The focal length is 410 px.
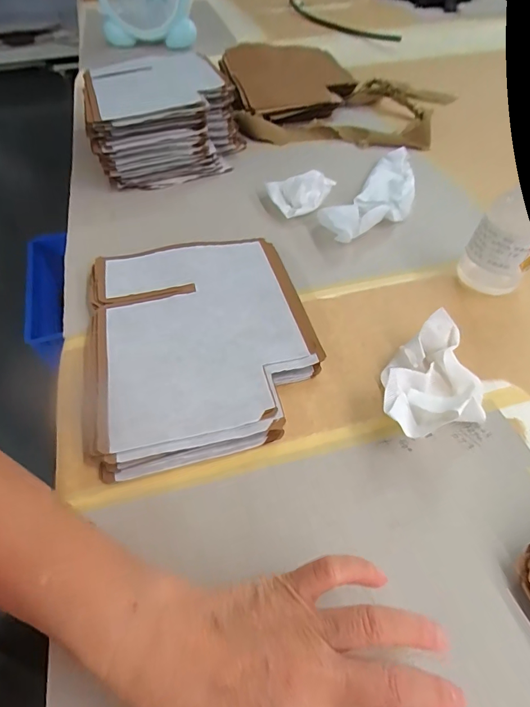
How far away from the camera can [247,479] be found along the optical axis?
1.052 feet

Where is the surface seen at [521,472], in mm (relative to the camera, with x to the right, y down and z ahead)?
(200, 92, 321)

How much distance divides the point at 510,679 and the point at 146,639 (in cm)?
21.6

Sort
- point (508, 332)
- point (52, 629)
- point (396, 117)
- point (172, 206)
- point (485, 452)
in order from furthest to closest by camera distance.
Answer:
point (396, 117)
point (172, 206)
point (508, 332)
point (485, 452)
point (52, 629)

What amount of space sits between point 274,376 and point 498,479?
0.196 meters

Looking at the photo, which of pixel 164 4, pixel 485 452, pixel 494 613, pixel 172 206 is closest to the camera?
pixel 494 613

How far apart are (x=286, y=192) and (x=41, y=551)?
473 millimetres

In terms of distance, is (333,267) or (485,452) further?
(333,267)

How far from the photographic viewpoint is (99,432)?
0.332 meters

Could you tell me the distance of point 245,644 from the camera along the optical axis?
0.203 meters

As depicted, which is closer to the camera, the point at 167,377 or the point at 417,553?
the point at 417,553

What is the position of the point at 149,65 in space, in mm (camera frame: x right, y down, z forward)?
(-184, -457, 657)

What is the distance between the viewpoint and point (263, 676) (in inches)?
7.69

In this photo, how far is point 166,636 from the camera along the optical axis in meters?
0.203

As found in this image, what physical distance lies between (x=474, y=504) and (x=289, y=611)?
172 millimetres

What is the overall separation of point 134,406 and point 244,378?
0.313ft

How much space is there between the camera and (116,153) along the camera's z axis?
0.549 m

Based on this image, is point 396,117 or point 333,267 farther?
point 396,117

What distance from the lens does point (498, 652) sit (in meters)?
0.256

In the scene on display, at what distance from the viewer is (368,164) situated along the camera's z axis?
63.6 centimetres

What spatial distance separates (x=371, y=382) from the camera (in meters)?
0.378

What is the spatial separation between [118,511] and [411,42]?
1.071m

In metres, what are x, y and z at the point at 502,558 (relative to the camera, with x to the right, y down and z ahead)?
(0.165, 0.142, 0.287)
